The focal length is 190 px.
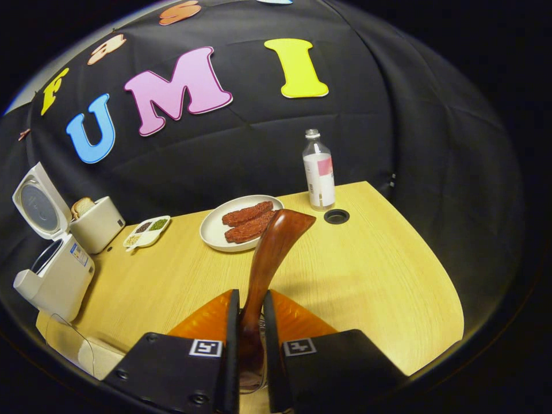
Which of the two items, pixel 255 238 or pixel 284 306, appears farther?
pixel 255 238

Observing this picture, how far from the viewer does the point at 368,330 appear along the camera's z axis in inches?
5.81

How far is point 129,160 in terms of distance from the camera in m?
0.510

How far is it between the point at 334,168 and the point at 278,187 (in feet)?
0.701

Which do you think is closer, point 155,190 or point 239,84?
point 239,84

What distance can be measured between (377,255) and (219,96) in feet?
1.988

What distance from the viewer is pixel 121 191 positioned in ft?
1.864

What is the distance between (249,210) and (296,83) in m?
0.469

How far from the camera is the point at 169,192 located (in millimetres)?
602

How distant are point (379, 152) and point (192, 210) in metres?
0.751

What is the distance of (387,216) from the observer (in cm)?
32.3

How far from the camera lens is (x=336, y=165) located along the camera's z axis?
0.606m

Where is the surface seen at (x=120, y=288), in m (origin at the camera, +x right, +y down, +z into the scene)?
(-0.347, 0.215, 0.266)

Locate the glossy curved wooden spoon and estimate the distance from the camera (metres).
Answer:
[271, 252], 0.109 metres

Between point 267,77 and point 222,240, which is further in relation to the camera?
point 267,77

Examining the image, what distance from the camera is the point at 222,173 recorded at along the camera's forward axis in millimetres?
586

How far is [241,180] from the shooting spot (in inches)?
23.88

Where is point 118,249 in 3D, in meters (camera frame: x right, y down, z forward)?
(-0.510, 0.160, 0.423)
